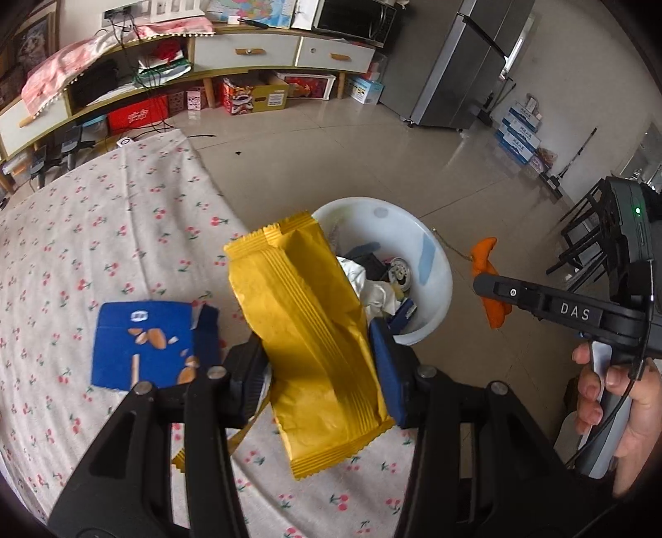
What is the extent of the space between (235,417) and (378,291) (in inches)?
8.73

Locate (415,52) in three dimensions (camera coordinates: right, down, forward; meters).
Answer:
(0.538, -1.172, 1.003)

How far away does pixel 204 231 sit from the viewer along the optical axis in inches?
9.07

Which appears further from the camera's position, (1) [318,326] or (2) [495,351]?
(2) [495,351]

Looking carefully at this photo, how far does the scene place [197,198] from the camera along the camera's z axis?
0.251 m

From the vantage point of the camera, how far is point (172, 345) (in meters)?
0.144

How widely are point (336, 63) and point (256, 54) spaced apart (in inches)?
17.51

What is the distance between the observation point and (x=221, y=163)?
753 millimetres

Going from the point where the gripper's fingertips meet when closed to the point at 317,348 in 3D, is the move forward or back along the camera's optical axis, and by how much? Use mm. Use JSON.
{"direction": "back", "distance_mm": 33}

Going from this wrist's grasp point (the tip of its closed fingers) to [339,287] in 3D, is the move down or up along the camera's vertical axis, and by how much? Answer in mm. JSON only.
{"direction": "up", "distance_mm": 22}

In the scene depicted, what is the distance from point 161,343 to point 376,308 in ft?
0.671

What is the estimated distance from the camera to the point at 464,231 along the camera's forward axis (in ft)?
2.836

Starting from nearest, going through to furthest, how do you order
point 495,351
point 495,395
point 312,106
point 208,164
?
point 495,395
point 495,351
point 208,164
point 312,106

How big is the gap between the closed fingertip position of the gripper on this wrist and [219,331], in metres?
0.094

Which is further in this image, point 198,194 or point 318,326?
point 198,194

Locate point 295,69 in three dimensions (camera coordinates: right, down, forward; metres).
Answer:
(-0.124, -0.957, 1.016)

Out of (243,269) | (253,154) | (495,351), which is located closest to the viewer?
(243,269)

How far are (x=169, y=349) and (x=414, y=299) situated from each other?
0.306 m

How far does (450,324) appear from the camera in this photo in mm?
622

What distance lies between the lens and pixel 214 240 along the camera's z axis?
8.97 inches

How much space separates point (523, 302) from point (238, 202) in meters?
0.684

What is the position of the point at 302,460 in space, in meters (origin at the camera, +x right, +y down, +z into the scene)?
(-0.008, 0.087, 0.085)

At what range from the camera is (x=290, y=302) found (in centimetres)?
10.3

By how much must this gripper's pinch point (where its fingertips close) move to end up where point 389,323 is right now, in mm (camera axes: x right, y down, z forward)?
(84, 42, 165)

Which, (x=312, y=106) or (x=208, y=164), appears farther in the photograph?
(x=312, y=106)

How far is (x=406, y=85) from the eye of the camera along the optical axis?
3.886 feet
